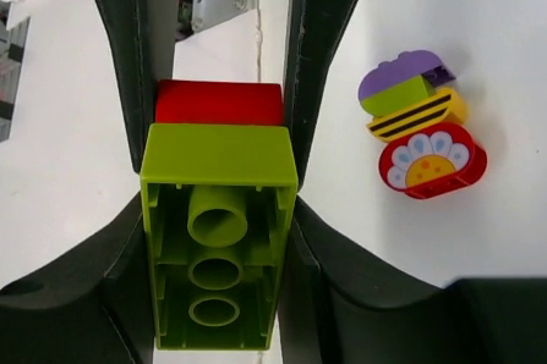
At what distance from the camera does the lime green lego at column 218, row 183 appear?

98 mm

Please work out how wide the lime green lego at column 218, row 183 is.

31 mm

